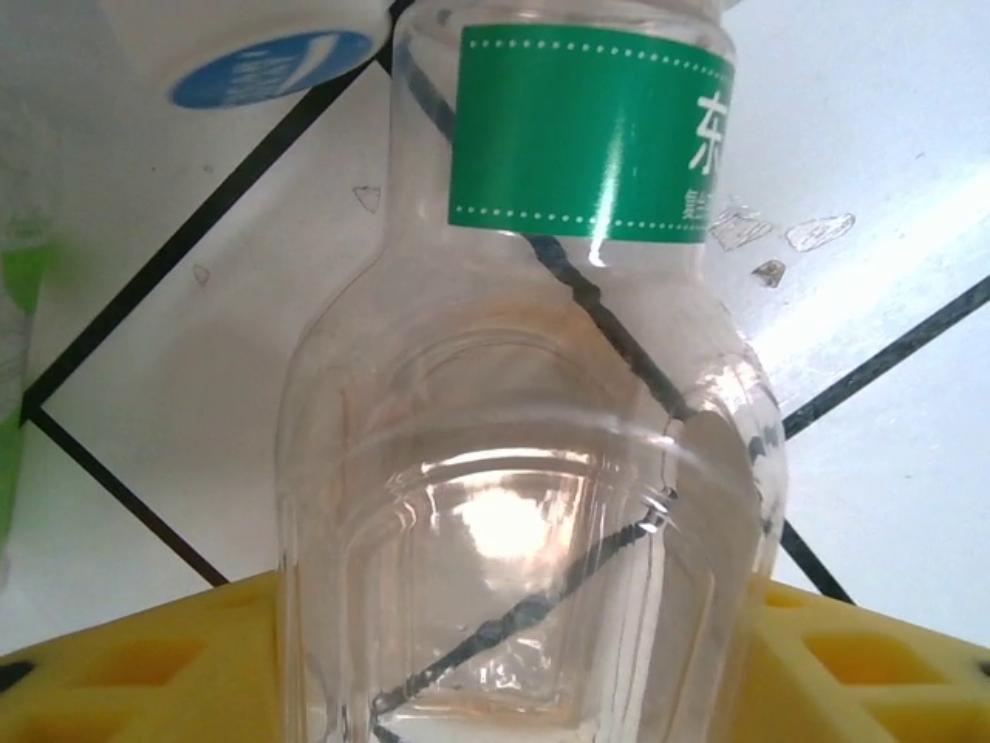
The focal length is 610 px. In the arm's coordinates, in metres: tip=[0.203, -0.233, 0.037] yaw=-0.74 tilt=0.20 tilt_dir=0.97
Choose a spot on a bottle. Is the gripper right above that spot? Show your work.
Bottle: pixel (554, 293)
Going straight down, the gripper lands at: (501, 597)
Offset right in the image ≈ 0.009 m
Offset up in the image ≈ 0.043 m
Image right, in the arm's axes = (cos(yaw), sin(yaw)) = (cos(-0.74), sin(-0.74)) = (0.738, -0.674)
Image up, in the arm's axes = (-sin(yaw), cos(yaw)) = (0.674, 0.738)
Move = offset right × image right + offset up × image up = 0.009 × (0.738, -0.674) + 0.043 × (0.674, 0.738) = (0.036, 0.026) m
Goal = tip + move = (0.203, -0.233) + (0.036, 0.026) = (0.239, -0.207) m
Distance to move = √(0.036² + 0.026²) = 0.044 m
Lined up (within 0.02 m)? 0.044 ≥ 0.02, so no
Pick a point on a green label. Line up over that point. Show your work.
Green label: pixel (590, 135)
Going straight down, the gripper lands at: (501, 597)
Offset right in the image ≈ 0.011 m
Offset up in the image ≈ 0.067 m
Image right, in the arm's axes = (cos(yaw), sin(yaw)) = (cos(-0.74), sin(-0.74)) = (0.738, -0.674)
Image up, in the arm's axes = (-sin(yaw), cos(yaw)) = (0.674, 0.738)
Move = offset right × image right + offset up × image up = 0.011 × (0.738, -0.674) + 0.067 × (0.674, 0.738) = (0.053, 0.042) m
Goal = tip + move = (0.203, -0.233) + (0.053, 0.042) = (0.256, -0.191) m
Distance to move = √(0.053² + 0.042²) = 0.068 m
Lined up before moving (within 0.02 m)? 0.068 ≥ 0.02, so no
